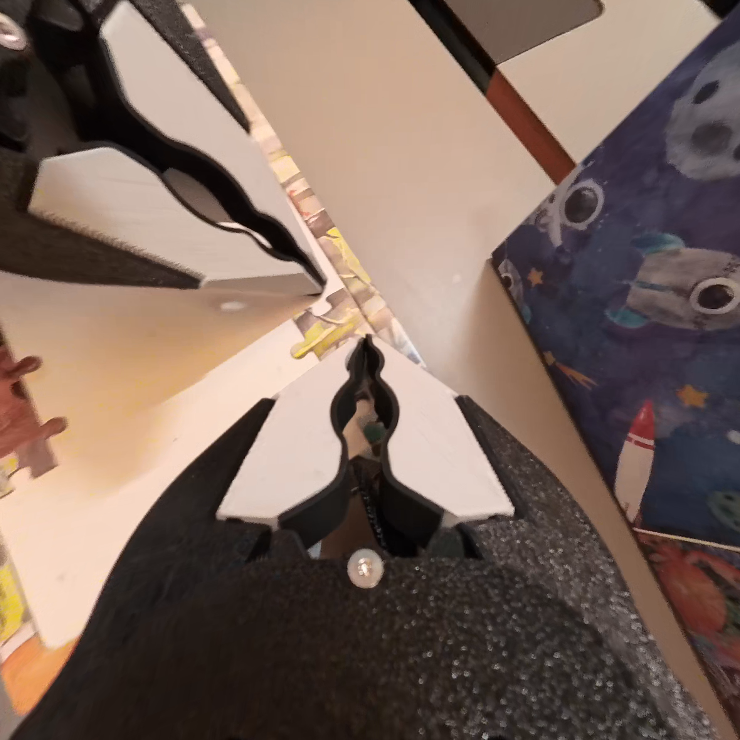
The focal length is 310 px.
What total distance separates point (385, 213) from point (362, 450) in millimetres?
129

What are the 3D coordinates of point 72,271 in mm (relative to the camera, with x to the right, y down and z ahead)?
(-76, -25, 79)

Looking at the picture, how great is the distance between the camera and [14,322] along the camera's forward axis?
0.499 feet

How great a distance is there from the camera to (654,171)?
0.098 m

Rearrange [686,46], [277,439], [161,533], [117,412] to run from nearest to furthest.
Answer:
1. [161,533]
2. [277,439]
3. [117,412]
4. [686,46]

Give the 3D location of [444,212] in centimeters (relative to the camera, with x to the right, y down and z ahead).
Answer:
(4.2, -8.9, 17.5)

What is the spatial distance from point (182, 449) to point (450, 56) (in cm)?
27.8

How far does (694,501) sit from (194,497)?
6.74 inches

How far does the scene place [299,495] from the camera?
0.220 ft

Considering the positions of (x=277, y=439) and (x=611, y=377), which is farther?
(x=611, y=377)

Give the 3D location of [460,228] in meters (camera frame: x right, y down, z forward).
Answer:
(0.051, -0.079, 0.174)

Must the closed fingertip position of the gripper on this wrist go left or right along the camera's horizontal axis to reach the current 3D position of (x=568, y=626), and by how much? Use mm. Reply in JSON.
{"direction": "right", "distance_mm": 30}

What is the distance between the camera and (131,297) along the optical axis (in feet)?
0.516

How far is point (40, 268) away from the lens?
0.075 metres

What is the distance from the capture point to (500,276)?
0.545 ft

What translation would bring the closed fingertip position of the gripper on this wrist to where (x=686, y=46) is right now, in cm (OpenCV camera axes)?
(21.1, -19.9, 5.3)

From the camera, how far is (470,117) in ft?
0.617

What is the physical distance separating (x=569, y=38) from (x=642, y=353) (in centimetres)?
22.9

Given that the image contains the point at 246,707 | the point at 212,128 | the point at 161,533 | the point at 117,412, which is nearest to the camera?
the point at 246,707

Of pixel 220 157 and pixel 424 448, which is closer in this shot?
pixel 424 448

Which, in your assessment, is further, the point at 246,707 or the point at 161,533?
the point at 161,533

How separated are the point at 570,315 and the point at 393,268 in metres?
0.088

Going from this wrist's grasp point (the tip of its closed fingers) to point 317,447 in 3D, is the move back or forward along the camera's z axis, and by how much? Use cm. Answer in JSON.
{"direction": "back", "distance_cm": 7.4}

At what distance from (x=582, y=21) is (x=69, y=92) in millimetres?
298

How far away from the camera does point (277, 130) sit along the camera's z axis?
0.593ft

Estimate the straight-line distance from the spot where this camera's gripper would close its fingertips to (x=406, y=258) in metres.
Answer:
0.053

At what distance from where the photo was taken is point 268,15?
7.73 inches
